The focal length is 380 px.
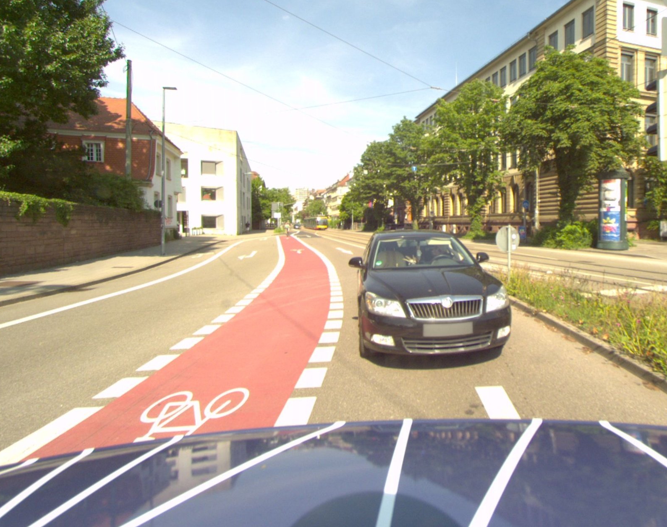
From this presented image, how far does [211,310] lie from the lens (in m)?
8.61

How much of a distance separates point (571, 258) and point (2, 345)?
1839 cm

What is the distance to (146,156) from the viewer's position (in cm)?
2975

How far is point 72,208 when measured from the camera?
1748 centimetres

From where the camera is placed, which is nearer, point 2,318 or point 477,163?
point 2,318

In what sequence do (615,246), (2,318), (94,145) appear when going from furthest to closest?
(94,145) → (615,246) → (2,318)

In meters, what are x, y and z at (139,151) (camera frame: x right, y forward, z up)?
(-13.19, 29.71, 8.03)

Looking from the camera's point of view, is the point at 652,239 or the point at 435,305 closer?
the point at 435,305

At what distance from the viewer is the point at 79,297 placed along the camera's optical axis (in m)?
11.5

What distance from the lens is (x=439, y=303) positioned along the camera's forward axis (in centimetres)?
394

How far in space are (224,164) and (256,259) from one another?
36.1 metres

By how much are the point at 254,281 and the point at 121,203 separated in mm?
14187

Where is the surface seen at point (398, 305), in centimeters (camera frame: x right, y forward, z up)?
(73, 402, -44)

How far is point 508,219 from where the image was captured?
37022mm

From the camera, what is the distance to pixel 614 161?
57.5ft

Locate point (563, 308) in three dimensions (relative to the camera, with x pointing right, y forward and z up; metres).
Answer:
(3.57, 5.41, -0.71)

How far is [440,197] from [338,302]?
49892 mm

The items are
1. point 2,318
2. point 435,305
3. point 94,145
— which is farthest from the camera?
point 94,145

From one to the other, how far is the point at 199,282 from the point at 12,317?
14.4 feet

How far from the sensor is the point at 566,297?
5.82 metres

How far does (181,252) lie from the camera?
24.7m

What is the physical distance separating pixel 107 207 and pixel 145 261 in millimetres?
6264

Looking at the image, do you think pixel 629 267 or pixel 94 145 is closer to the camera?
pixel 629 267
